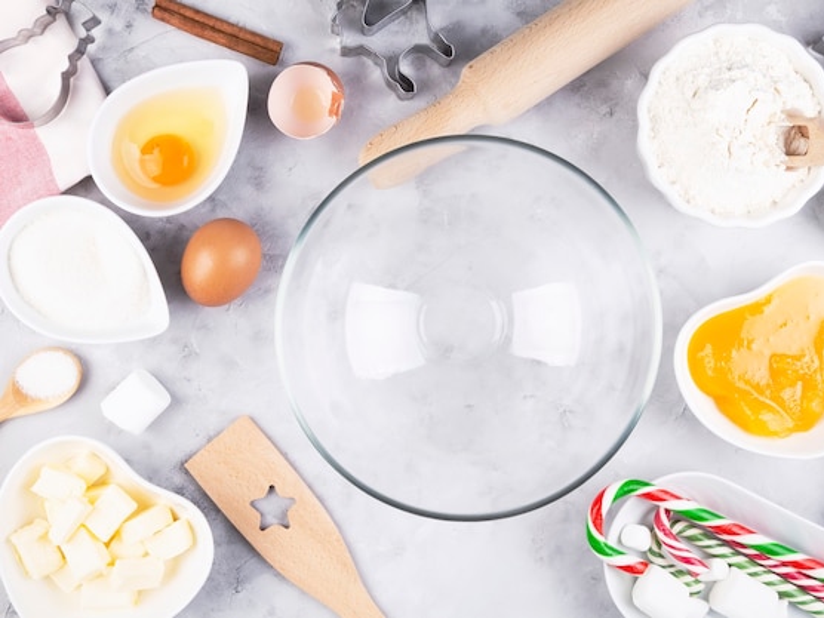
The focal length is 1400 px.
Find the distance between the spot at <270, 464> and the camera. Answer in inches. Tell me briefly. Close to 40.3 in.
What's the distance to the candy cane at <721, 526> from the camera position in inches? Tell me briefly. 39.2 in from the camera.
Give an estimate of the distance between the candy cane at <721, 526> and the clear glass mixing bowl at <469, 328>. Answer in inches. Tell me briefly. Best guess: 9.5 in.
